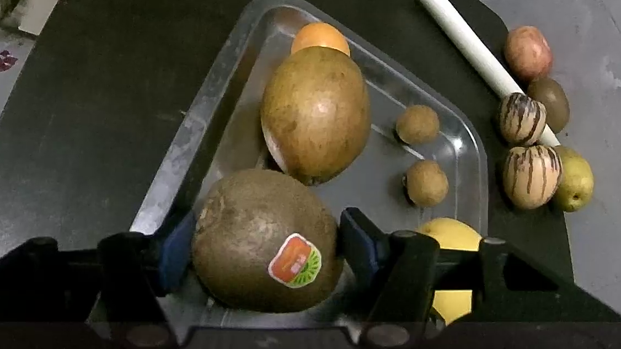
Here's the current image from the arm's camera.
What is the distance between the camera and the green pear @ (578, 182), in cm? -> 30.0 centimetres
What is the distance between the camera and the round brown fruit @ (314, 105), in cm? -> 17.7 centimetres
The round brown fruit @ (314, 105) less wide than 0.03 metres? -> No
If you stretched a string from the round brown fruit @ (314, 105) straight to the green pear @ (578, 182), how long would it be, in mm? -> 302 millimetres
